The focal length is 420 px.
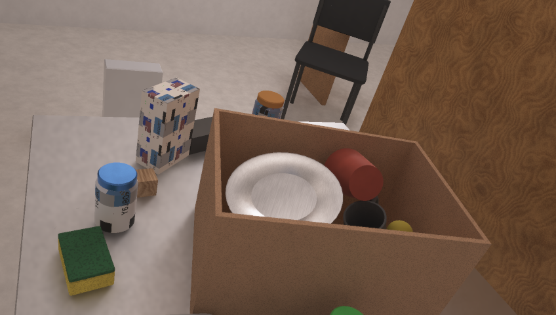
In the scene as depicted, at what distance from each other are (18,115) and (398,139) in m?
2.04

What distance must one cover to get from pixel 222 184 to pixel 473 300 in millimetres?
520

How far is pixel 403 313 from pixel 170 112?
1.750 feet

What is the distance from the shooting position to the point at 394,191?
83.1 centimetres

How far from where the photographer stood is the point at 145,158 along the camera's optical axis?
864 millimetres

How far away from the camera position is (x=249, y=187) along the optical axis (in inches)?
26.37

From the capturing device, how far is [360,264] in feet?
1.87

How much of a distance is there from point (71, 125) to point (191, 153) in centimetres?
26.6

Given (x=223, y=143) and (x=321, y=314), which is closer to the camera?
(x=321, y=314)

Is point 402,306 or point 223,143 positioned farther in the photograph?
point 223,143

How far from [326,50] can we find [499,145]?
1.96 m

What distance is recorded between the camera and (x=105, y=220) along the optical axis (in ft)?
2.26

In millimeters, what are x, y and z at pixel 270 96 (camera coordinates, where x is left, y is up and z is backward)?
(17, 138, -966)

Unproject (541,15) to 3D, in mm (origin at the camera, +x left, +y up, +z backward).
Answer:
(-518, 279, -832)

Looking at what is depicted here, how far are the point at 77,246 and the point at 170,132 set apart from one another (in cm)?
28.5

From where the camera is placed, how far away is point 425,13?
109.9 cm

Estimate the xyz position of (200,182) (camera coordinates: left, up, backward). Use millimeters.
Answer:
(137, -45, -755)

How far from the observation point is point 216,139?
0.62 meters

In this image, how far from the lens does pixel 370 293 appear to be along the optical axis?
24.02 inches

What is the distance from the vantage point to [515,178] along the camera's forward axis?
2.912 ft
